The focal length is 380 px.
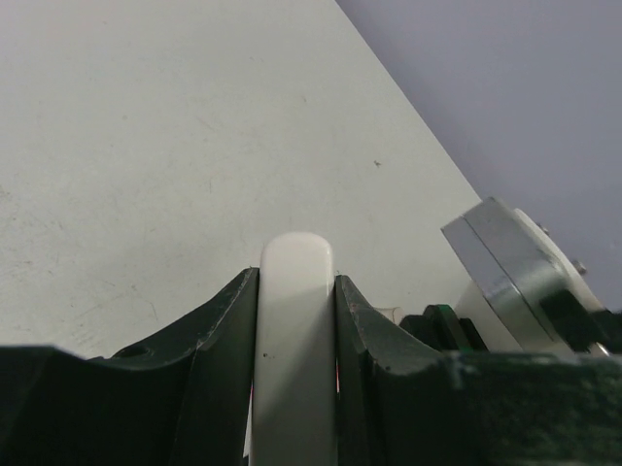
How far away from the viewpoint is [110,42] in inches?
16.66

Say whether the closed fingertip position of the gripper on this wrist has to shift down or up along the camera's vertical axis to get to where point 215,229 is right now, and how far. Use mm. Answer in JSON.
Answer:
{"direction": "up", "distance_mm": 25}

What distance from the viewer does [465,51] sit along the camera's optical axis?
0.631 metres

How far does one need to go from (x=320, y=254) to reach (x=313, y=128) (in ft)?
1.423

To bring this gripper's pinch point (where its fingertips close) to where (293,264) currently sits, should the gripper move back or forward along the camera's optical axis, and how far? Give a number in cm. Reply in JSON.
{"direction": "back", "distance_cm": 2.4}

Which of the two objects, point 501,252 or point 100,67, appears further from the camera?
point 100,67

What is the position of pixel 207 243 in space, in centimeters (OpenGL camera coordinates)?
(-10.2, -0.6, -38.3)

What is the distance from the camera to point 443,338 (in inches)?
6.17

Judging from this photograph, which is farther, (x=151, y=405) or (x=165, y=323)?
(x=165, y=323)

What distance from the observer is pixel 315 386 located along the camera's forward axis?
0.119 meters

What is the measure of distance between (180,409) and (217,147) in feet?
1.330

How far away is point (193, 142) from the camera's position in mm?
424

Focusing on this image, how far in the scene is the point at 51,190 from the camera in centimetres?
33.0

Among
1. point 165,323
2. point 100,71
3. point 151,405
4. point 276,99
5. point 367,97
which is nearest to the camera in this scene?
point 151,405

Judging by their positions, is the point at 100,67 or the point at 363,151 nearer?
the point at 100,67

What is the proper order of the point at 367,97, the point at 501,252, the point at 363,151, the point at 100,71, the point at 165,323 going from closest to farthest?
the point at 501,252, the point at 165,323, the point at 100,71, the point at 363,151, the point at 367,97

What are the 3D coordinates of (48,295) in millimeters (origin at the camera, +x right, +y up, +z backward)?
(-206, -46, -298)

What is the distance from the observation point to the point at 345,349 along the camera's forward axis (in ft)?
0.331

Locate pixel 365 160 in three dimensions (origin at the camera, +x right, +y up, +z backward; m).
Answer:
(0.083, 0.112, -0.559)

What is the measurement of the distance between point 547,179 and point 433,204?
209 millimetres

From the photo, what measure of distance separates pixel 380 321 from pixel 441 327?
0.078 metres

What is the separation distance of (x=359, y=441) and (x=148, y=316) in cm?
29.5

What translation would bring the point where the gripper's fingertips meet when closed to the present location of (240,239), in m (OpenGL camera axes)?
(-0.067, 0.015, -0.254)

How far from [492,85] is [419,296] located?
1.266ft

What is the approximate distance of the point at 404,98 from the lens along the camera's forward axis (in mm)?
689

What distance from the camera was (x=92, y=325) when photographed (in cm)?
30.5

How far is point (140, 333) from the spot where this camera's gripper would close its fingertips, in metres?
0.227
